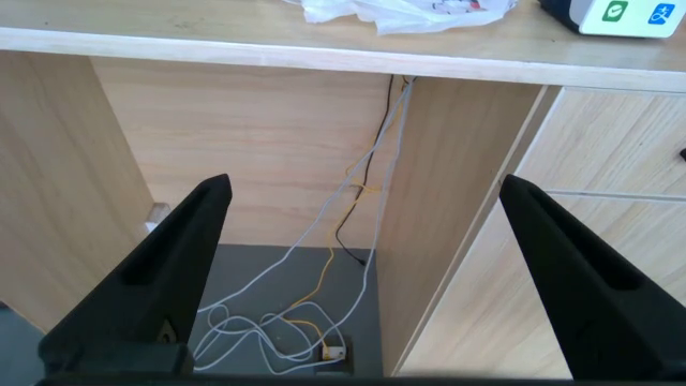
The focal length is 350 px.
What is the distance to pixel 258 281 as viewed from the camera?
1209 millimetres

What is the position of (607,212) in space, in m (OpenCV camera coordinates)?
(0.313, 0.014, 0.425)

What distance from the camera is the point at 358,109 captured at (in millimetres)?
894

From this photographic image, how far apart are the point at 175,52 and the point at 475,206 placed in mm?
378

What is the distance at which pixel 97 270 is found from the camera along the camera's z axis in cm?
88.1

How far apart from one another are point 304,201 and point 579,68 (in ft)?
2.976

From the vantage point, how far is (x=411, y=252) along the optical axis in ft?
2.580

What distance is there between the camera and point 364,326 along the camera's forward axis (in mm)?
1130

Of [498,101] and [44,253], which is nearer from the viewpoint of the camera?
[498,101]

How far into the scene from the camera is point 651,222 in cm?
43.6

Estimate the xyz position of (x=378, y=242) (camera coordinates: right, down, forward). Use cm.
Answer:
(12.0, 14.5, 122.4)

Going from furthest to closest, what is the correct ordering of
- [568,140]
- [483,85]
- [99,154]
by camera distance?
[99,154] > [483,85] > [568,140]

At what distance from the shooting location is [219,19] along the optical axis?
317 mm

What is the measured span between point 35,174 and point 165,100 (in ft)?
1.047

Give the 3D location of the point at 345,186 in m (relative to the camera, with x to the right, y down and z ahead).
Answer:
(0.006, -0.043, 1.077)

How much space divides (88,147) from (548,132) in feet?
3.056

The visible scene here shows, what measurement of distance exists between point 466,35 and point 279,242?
3.539 ft

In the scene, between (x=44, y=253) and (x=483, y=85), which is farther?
(x=44, y=253)

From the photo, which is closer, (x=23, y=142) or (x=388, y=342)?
(x=23, y=142)

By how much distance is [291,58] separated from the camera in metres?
0.280

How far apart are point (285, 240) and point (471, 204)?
2.945 feet

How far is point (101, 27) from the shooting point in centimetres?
29.0

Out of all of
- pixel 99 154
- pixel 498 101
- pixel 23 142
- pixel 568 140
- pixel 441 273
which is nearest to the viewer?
pixel 568 140
